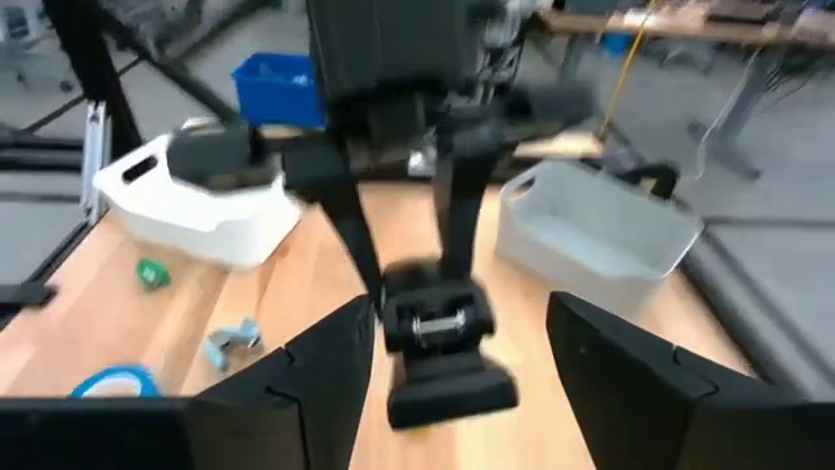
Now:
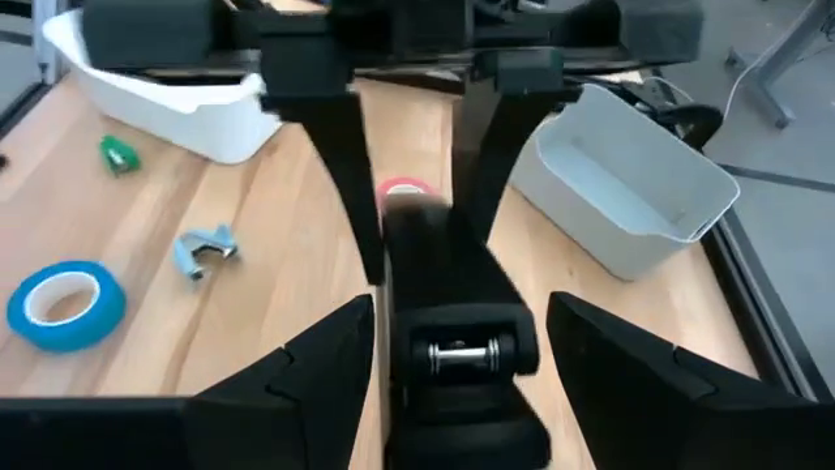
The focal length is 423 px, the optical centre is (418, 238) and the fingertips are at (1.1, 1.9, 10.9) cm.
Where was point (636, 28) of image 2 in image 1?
[542, 104]
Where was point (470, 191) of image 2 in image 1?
[449, 236]
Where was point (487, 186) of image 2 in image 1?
[456, 229]
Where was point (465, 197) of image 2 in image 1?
[448, 243]
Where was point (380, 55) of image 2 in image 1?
[366, 144]
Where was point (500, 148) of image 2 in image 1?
[462, 197]
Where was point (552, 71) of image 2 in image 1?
[490, 138]
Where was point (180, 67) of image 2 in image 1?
[230, 172]
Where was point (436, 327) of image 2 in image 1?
[416, 304]
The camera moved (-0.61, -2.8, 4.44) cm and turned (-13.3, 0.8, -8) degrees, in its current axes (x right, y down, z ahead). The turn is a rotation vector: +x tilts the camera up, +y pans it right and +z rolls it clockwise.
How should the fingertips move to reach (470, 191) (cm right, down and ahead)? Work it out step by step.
Match in image 1: (449, 236)
Lens distortion: small
Without the rotation = (449, 236) rotated by (13.3, -0.8, 8) degrees = (451, 140)
Shift in y = 140 − 191 = -51 px
Pixels from centre = 140 − 238 = -98 px
Depth = (focal length × move down − pixels from centre × move ahead) / shift = (423 × (-2.8) − (-98) × 4.44) / (-51) = (-1184.4 − (-435.12)) / (-51) = -749.28 / (-51) = 14.7 cm
Right of the camera = (x − centre x) × depth / focal length = (470 − 418) × 14.7 / 423 = 1.8 cm
Down from the camera = (y − centre y) × depth / focal length = (191 − 238) × 14.7 / 423 = -1.6 cm
From the fingertips = (right, down, depth) − fingertips = (1.8, -1.6, 14.7) − (1.1, 1.9, 10.9) = (0.7, -3.5, 3.8) cm
Would the fingertips close on that exact spot? no
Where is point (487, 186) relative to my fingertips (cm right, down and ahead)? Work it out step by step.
Match in image 1: (456, 229)
Lens distortion: small
Without the rotation = (456, 229) rotated by (13.3, -0.8, 8) degrees = (459, 134)
Shift in y = 134 − 186 = -52 px
Pixels from centre = 134 − 238 = -104 px
Depth = (focal length × move down − pixels from centre × move ahead) / shift = (423 × (-2.8) − (-104) × 4.44) / (-52) = (-1184.4 − (-461.76)) / (-52) = -722.64 / (-52) = 13.9 cm
Right of the camera = (x − centre x) × depth / focal length = (487 − 418) × 13.9 / 423 = 2.3 cm
Down from the camera = (y − centre y) × depth / focal length = (186 − 238) × 13.9 / 423 = -1.7 cm
From the fingertips = (right, down, depth) − fingertips = (2.3, -1.7, 13.9) − (1.1, 1.9, 10.9) = (1.2, -3.6, 3.0) cm
Would the fingertips close on that exact spot? no
